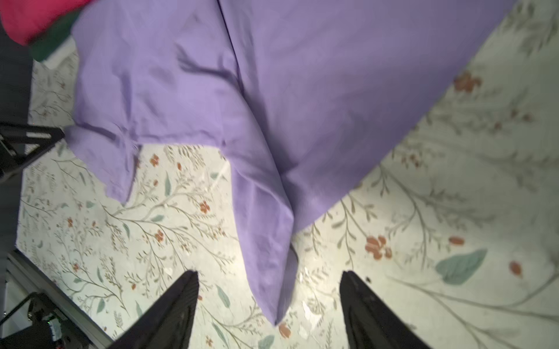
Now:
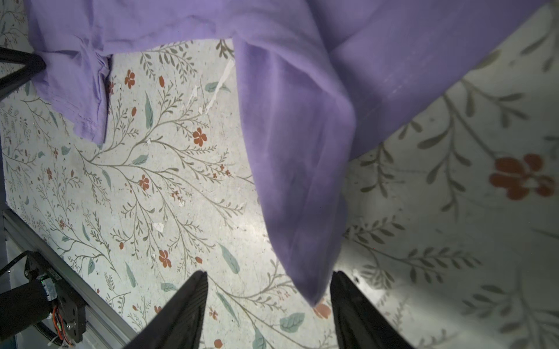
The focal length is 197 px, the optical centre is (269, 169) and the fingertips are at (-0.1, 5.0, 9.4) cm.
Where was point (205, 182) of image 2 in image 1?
[207, 239]
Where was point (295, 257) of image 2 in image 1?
[263, 294]
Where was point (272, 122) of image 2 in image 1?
[250, 213]
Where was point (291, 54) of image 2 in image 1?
[259, 183]
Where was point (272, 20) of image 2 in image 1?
[250, 163]
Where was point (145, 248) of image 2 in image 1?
[155, 288]
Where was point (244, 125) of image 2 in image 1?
[234, 211]
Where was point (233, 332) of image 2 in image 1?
out of view
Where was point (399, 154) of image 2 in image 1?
[322, 230]
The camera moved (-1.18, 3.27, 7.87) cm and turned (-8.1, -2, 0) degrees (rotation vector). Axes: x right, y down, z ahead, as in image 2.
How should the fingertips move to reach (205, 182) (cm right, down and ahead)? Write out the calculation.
In image 1: (207, 239)
Lens distortion: small, but non-square pixels can throw off triangulation
Estimated depth ≈ 16.0 cm
Right of the camera = (x − centre x) × depth ÷ focal length = (205 − 269) × 16.0 ÷ 197 = -5.2 cm
Down from the camera = (y − centre y) × depth ÷ focal length = (182 − 169) × 16.0 ÷ 197 = 1.1 cm
Offset = (right, down, depth) − fingertips = (-5.2, 1.1, 16.0) − (-0.1, 5.0, 9.4) = (-5.1, -3.9, 6.6) cm
Would the fingertips close on that exact spot? no
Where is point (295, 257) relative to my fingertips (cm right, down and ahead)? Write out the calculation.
In image 1: (263, 294)
Lens distortion: small
With the camera's turn undone = (263, 294) rotated by (8.1, 2, 0) degrees = (270, 258)
Shift in x = 270 − 295 = -25 px
Pixels from centre = 270 − 269 = 1 px
Depth = (focal length × move right − pixels from centre × move ahead) ÷ shift = (197 × (-1.18) − 1 × 7.87) ÷ (-25) = (-232.46 − 7.87) ÷ (-25) = -240.33 ÷ (-25) = 9.6 cm
Right of the camera ≈ 1.3 cm
Down from the camera ≈ 4.0 cm
Offset = (right, down, depth) − fingertips = (1.3, 4.0, 9.6) − (-0.1, 5.0, 9.4) = (1.4, -1.0, 0.2) cm
Would the fingertips close on that exact spot? maybe
